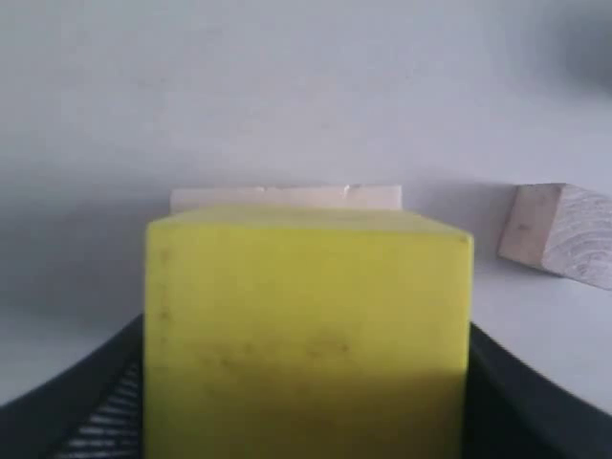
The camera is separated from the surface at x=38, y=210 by 232mm.
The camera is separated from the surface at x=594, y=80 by 242mm.
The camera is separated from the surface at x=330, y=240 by 79mm.
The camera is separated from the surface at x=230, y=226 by 79mm.
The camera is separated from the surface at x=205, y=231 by 79mm.
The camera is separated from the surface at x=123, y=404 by 78mm.
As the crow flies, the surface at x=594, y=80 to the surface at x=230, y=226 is 238mm.
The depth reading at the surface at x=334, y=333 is 80mm.
